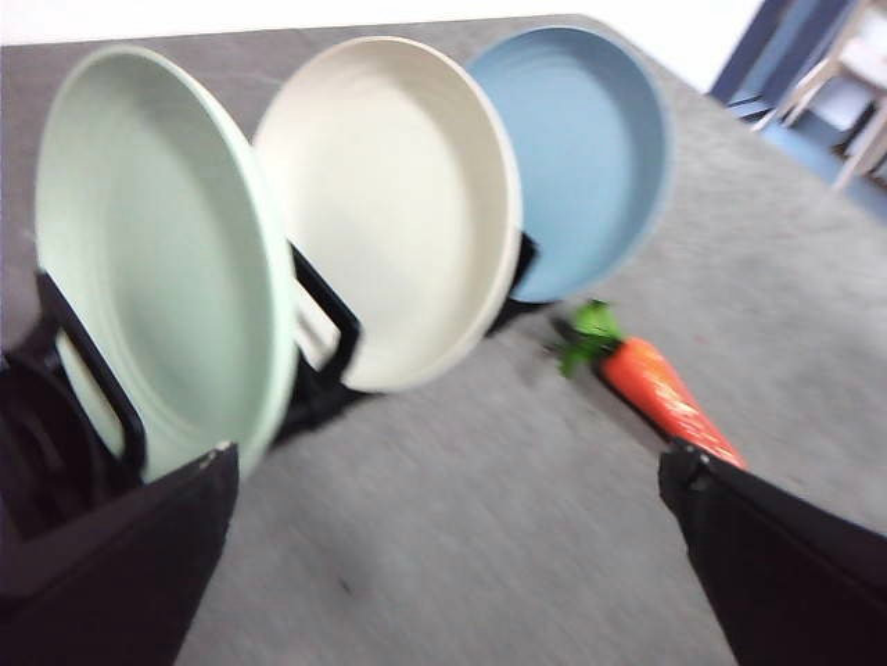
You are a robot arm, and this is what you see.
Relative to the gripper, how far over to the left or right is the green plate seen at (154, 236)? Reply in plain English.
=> With respect to the gripper tips, the lateral displacement of the green plate seen at (154, 236) is 15.0 cm left.
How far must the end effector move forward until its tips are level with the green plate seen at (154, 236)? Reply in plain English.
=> Moving straight along its axis, the tool tip reaches the level of the green plate seen at (154, 236) after 20.0 cm.
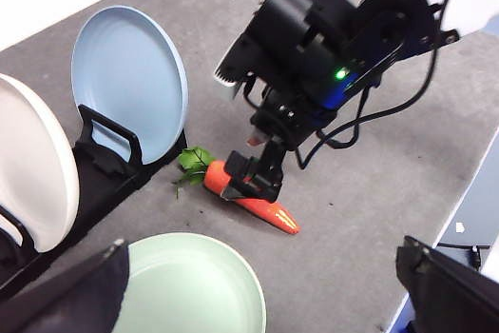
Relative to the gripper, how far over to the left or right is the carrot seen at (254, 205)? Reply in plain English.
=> With respect to the gripper tips, the lateral displacement of the carrot seen at (254, 205) is 1.4 cm left.
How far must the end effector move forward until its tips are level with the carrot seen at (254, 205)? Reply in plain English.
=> Moving straight along its axis, the tool tip reaches the level of the carrot seen at (254, 205) after 36.3 cm.
